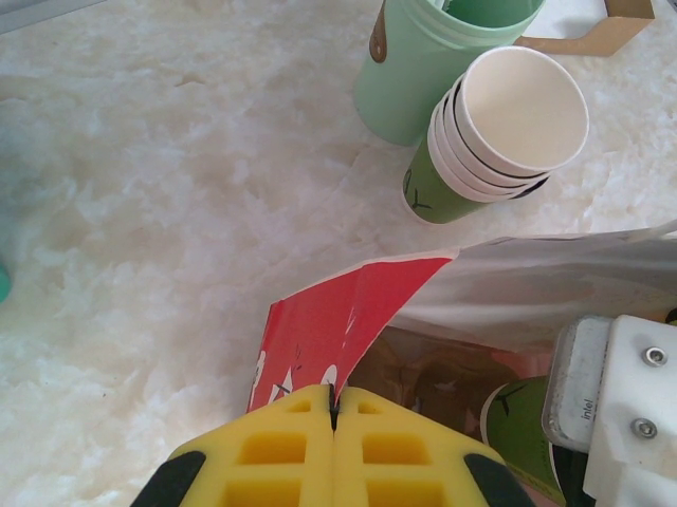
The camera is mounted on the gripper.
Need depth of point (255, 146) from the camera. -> Depth: 39.3 cm.
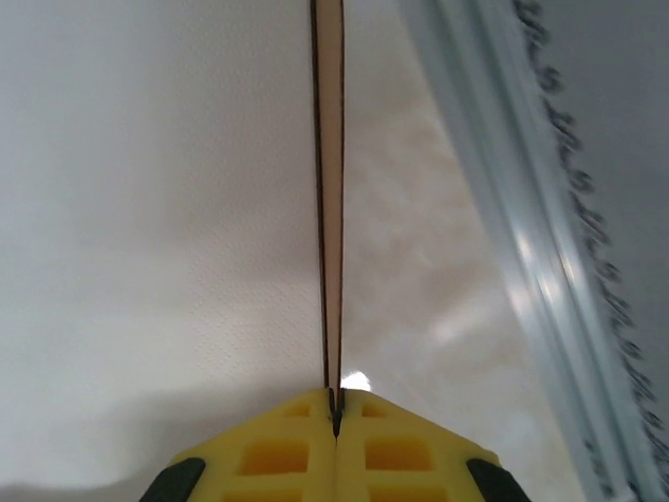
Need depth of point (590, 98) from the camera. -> Depth: 20.3 cm.
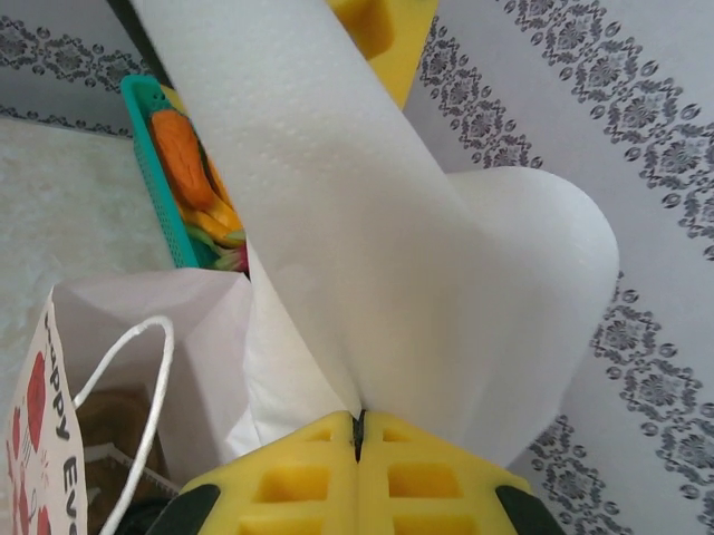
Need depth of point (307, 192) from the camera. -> Depth: 8.0 cm.
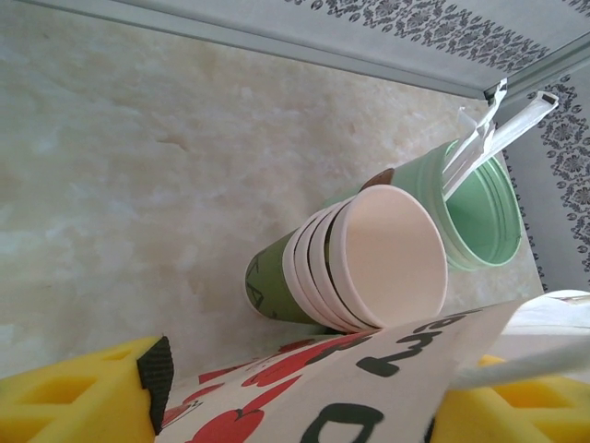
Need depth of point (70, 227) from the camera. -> Depth: 26.6 cm.
